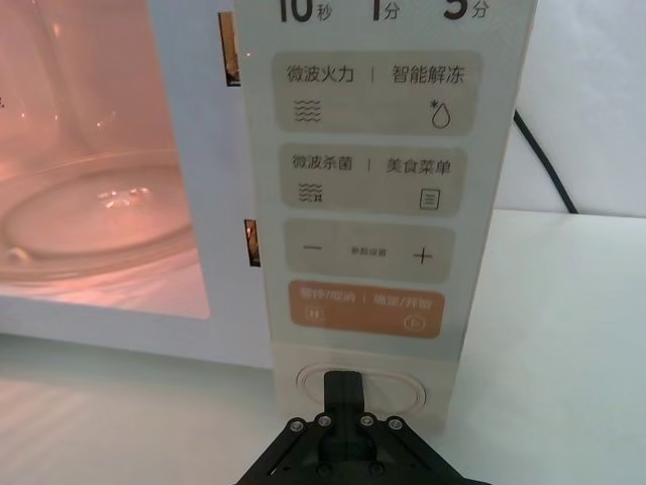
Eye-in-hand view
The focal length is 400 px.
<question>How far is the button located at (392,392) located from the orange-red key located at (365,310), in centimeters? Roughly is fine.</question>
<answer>5 centimetres</answer>
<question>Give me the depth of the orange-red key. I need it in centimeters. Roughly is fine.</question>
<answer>16 centimetres</answer>
